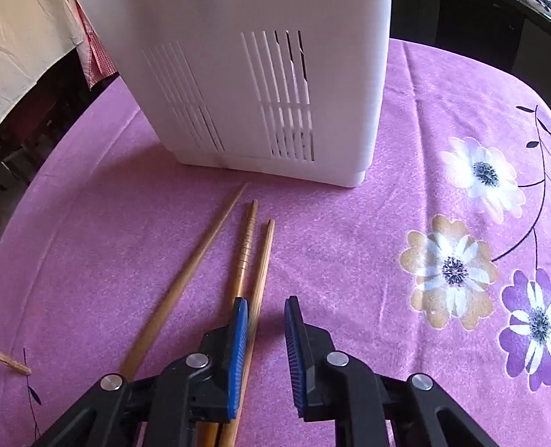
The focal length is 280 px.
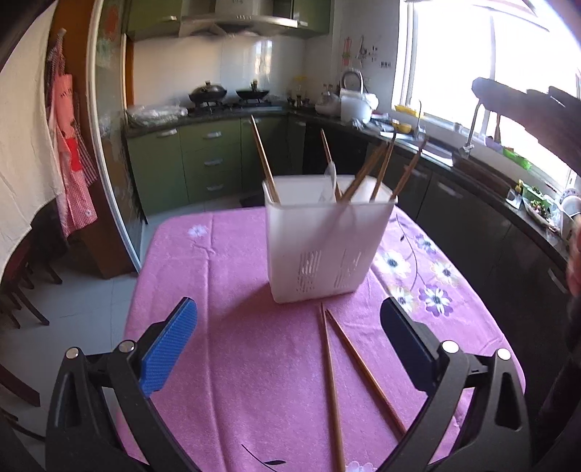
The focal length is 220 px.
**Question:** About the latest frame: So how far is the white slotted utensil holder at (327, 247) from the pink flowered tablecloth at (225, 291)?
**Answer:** 165 millimeters

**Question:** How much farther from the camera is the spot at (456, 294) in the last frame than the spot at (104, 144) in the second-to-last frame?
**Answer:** 81 millimeters

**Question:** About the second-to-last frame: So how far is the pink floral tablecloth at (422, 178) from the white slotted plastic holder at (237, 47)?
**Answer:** 132 millimeters

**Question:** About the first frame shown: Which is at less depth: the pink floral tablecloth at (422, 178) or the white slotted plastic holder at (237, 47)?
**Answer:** the white slotted plastic holder

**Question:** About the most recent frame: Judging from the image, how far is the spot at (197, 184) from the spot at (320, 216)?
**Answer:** 1684 millimeters

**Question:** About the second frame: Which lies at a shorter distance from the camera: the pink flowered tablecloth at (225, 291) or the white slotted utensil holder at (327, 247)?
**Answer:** the white slotted utensil holder

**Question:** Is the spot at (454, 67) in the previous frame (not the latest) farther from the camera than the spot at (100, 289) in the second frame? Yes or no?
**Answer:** no

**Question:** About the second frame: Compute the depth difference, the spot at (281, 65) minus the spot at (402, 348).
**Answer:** 1728 millimeters

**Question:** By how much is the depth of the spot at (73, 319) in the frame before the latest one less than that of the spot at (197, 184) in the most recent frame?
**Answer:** 1519 millimeters

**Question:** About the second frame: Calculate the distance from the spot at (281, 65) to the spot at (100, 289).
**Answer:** 2535 millimeters

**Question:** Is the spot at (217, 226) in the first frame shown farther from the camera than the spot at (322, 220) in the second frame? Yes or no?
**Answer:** no

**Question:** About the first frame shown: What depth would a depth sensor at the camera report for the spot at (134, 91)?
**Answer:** 133 millimeters

